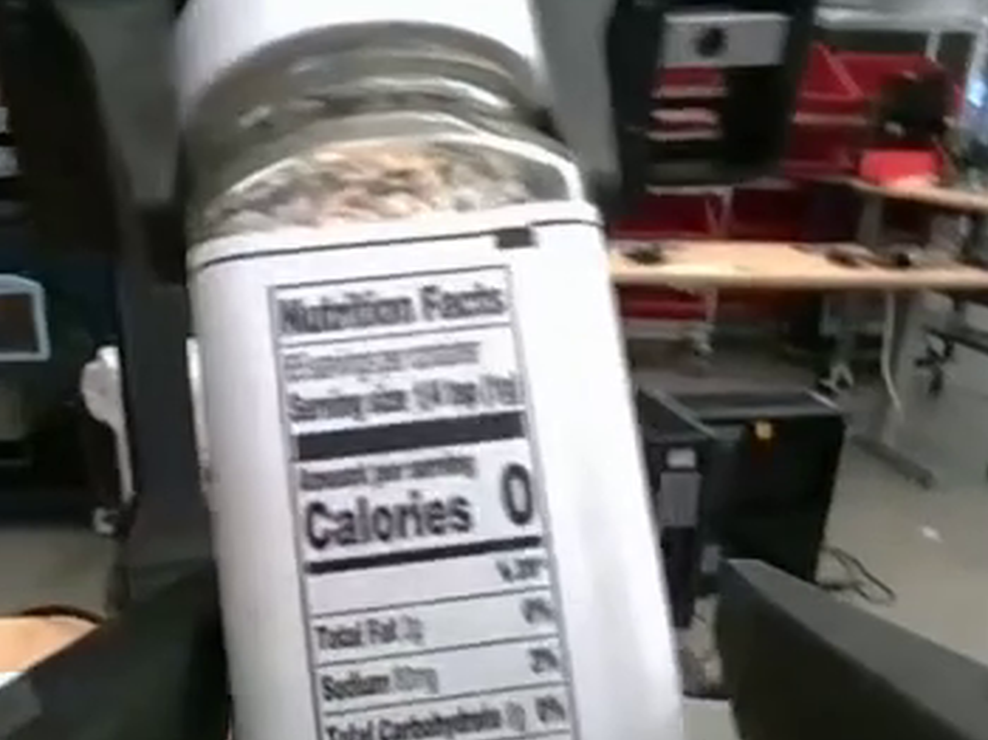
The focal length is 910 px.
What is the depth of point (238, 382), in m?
0.088
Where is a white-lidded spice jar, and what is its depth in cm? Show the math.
Pixel: (461, 730)
Edge pixels: (211, 473), (631, 417)
Span in the image = √((631 - 211)² + (473 - 417)²) = 424 px
Physical span ≈ 4.2 cm
Distance = focal length × physical span / span in the image = 910 × 4.2 / 424 = 9.0 cm
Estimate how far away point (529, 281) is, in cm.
9.1
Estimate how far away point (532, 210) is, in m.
0.093
